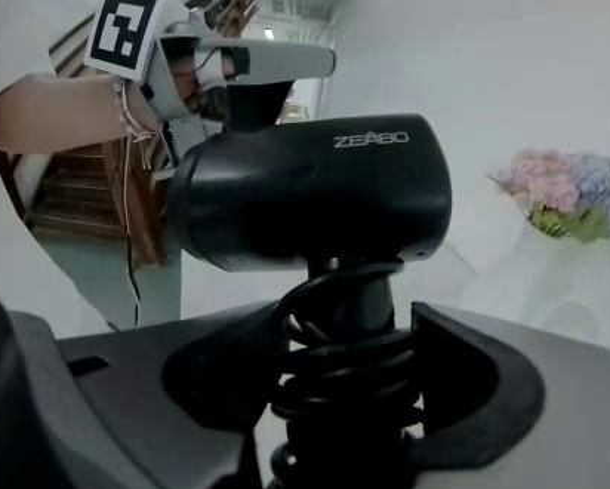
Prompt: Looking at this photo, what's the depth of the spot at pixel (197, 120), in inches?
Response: 5.9

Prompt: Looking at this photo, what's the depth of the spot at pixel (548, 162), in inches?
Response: 6.1

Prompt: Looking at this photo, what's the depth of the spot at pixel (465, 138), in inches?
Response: 16.1

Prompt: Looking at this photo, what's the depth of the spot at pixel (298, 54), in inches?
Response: 4.9

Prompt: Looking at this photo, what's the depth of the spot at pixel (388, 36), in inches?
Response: 29.6

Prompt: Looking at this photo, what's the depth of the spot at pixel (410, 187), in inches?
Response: 3.4

